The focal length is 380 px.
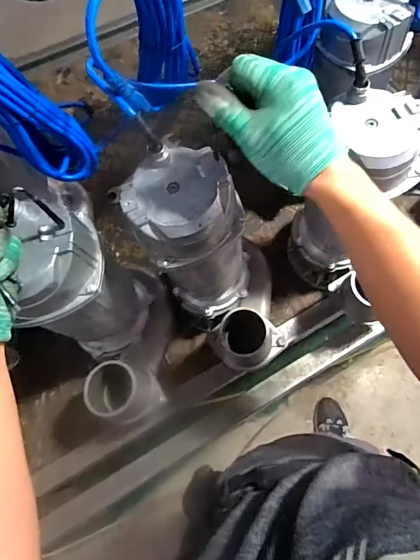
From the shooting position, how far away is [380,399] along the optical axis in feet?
4.539

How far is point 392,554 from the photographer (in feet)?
0.811

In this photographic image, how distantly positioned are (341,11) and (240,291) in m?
0.454

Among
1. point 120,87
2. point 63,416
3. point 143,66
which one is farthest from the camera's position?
point 63,416

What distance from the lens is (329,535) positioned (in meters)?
0.296

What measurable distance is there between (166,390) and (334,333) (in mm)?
325

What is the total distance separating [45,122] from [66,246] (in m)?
0.153

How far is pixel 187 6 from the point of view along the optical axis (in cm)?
105.4

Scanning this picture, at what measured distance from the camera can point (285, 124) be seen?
284mm

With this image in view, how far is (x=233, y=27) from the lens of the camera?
40.39 inches

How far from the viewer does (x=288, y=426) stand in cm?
146.9

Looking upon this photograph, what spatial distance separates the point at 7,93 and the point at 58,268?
7.41 inches

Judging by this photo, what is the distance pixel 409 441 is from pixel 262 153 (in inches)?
53.44

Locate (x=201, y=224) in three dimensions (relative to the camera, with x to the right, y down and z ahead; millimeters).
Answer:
(-7, -62, 394)

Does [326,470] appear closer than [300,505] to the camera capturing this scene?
No

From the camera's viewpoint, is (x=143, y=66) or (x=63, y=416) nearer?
(x=143, y=66)

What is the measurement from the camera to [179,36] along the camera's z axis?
44.4 centimetres

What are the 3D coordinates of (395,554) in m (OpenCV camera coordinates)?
(0.111, 0.157, 0.247)

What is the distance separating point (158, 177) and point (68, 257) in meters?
0.125

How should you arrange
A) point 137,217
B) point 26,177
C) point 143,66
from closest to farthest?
point 137,217, point 143,66, point 26,177

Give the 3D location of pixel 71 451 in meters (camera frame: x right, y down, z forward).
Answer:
(-0.233, 0.281, 0.734)

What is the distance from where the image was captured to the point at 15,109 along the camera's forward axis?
0.400 m
